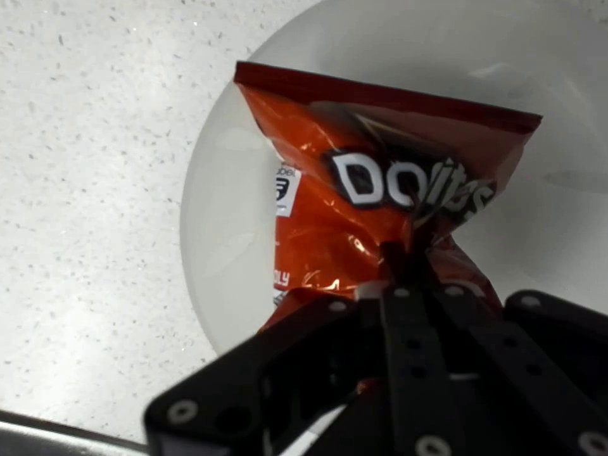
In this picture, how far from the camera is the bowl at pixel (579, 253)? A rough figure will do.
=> I'd say 10 inches.
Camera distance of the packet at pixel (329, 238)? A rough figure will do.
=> 6 inches.
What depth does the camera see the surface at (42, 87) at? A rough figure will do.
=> Roughly 9 inches from the viewpoint.
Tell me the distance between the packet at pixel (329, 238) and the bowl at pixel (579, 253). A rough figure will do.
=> I'd say 7 inches.
